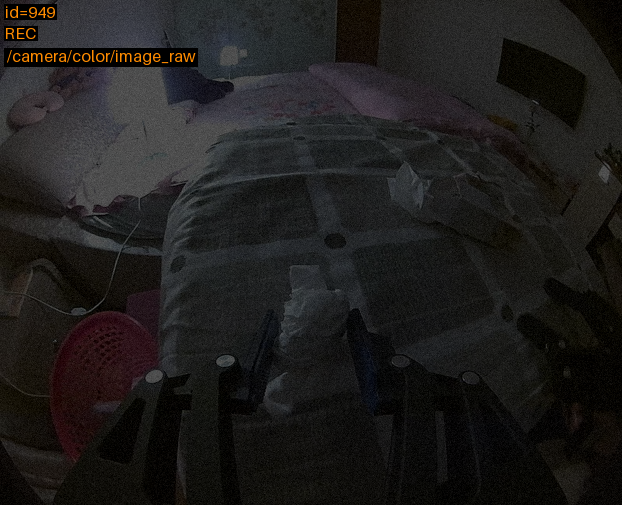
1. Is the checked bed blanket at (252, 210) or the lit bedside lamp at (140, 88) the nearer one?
checked bed blanket
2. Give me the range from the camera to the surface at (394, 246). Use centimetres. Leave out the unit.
18.7
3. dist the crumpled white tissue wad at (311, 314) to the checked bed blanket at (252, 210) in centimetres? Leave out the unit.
13.4
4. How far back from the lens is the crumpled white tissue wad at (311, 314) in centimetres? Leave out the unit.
9.8
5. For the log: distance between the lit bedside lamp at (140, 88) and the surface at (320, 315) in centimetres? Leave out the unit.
72.5
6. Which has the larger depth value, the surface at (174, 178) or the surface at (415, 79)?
surface at (415, 79)
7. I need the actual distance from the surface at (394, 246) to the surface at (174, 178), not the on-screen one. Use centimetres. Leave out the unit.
61.3
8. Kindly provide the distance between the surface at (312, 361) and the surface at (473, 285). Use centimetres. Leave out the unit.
15.1
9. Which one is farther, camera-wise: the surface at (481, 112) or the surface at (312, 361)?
surface at (481, 112)
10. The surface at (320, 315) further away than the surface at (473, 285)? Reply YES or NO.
NO
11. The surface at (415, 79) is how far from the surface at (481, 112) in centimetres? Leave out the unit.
132.8
